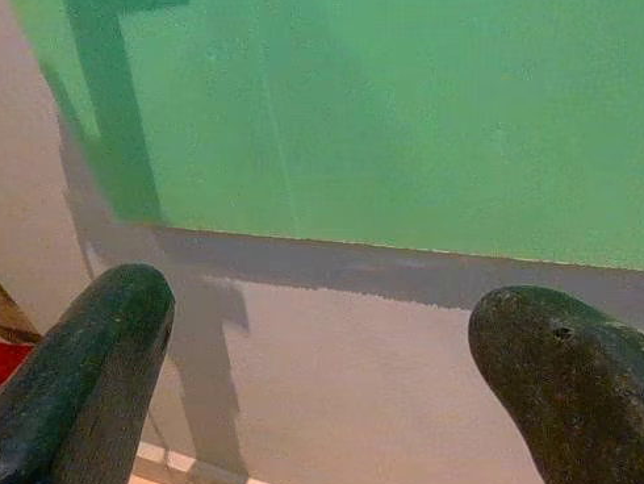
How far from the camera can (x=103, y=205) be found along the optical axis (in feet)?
1.49

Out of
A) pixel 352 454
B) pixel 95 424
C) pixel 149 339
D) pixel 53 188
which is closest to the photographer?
pixel 95 424

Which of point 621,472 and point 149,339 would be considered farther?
point 149,339

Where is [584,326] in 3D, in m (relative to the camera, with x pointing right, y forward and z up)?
(0.038, 0.078, -0.012)

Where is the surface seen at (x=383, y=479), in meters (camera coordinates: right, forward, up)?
(0.072, 0.622, -0.282)

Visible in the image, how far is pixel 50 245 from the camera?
21.00 inches

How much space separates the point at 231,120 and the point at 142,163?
0.311 feet

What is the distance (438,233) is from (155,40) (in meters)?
0.21

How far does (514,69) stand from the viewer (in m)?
0.26

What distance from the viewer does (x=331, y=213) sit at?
35.1 centimetres

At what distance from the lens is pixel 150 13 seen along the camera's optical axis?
0.31m

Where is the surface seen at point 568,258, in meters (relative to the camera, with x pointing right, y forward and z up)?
(0.140, 0.310, -0.010)

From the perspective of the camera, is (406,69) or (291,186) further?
(291,186)

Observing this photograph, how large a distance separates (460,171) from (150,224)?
256 millimetres

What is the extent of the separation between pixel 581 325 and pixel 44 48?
38.0 centimetres

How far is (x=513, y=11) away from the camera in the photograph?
0.24 metres

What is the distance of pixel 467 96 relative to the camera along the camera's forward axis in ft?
0.89

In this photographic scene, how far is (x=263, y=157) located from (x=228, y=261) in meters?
0.13

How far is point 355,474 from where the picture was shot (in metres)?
0.64

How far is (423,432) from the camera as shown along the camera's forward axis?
511mm

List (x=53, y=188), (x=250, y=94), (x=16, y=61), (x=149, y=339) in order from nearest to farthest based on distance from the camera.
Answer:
(x=149, y=339), (x=250, y=94), (x=16, y=61), (x=53, y=188)

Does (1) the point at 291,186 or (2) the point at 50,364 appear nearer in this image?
(2) the point at 50,364

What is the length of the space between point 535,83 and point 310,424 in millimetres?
450
